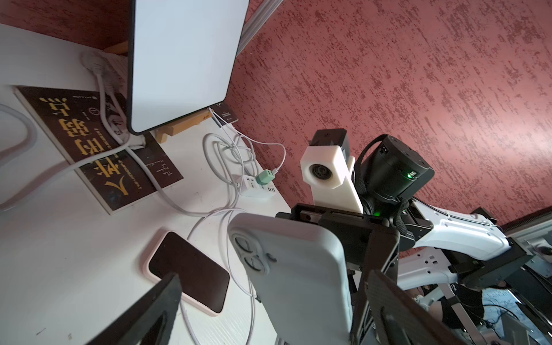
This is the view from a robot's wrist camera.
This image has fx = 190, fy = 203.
**Depth to the spot at [167, 257], please. A rough figure will do. Tell me briefly.**
Somewhere near 31cm.

**Say how far the spot at [445, 179] is from the spot at [167, 257]. A rough figure will do. Tell me briefly.**
Roughly 82cm.

**what's the real distance the spot at [467, 105] to the spot at [119, 302]
A rough figure will do. Answer in a sentence.**
My estimate is 91cm.

**Checking: how far is the spot at [58, 325] from my camera right now? A rough figure will do. Answer in a sentence.**
The camera is 20cm from the spot at [58, 325].

**Give the depth of the spot at [366, 97] relative to the camera. A rough figure will do. Tell me briefly.**
Roughly 65cm from the viewpoint.

**Tell me how far into the scene the spot at [119, 302] sits, measured from the camera. A rough figure will do. Tell me briefly.**
Roughly 25cm from the viewpoint.

